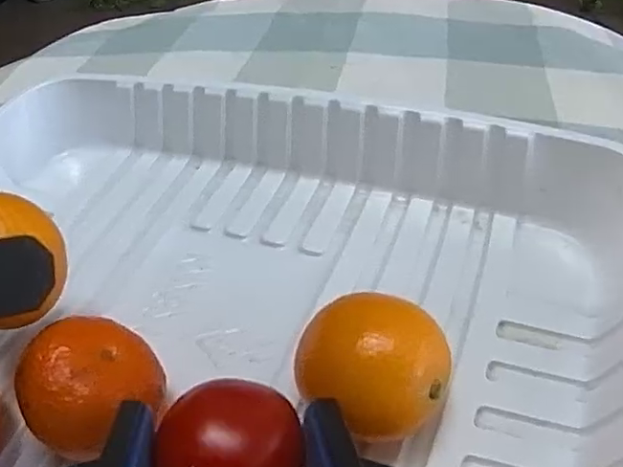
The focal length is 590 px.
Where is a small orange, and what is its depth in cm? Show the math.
Position in the image: (77, 366)
Edges: (25, 420), (147, 344)
Apparent size = sqrt((147 - 25)**2 + (420 - 344)**2) = 144 px
Actual size ~ 3.7 cm
Distance = focal length * actual size / apparent size = 590 * 3.7 / 144 = 15.2 cm
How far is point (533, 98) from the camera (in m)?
0.243
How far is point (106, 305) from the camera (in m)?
0.196
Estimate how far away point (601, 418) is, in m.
0.127
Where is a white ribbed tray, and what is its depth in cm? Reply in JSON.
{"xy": [211, 215], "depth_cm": 21.8}
